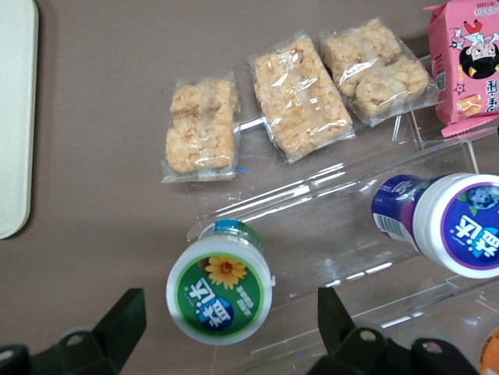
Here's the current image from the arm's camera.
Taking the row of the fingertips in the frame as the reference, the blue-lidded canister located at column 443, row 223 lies above it.
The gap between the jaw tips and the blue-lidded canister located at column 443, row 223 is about 0.113m.
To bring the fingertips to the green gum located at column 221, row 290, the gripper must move 0.007m to the left, 0.001m up and 0.002m back.
